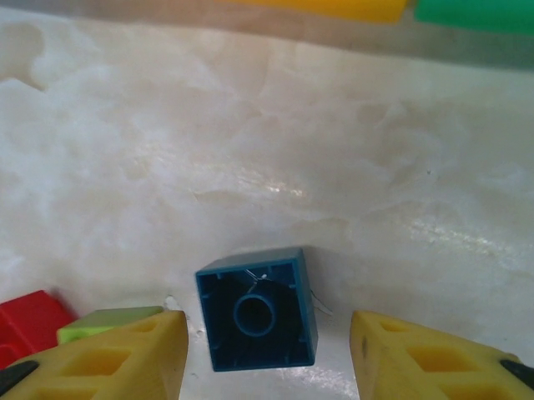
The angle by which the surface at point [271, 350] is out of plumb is 29 deg.
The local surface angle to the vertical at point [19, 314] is 5 deg.
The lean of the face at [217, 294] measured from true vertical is 21 deg.
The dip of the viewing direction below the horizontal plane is 77 deg.
